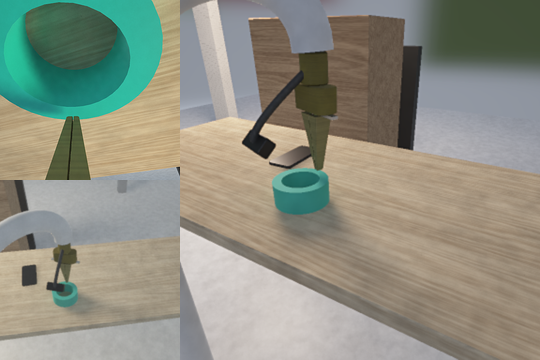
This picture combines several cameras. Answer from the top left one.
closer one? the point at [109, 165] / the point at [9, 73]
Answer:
The point at [9, 73] is closest.
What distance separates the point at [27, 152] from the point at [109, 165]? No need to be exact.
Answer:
Approximately 0.18 meters.
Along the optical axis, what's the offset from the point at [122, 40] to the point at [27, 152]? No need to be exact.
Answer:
0.18 meters farther.
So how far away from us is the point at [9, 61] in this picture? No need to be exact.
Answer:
Somewhere near 0.10 meters.
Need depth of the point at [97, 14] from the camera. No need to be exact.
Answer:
The camera is 0.12 meters from the point at [97, 14].
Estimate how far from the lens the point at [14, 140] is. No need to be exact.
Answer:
About 0.26 meters from the camera.
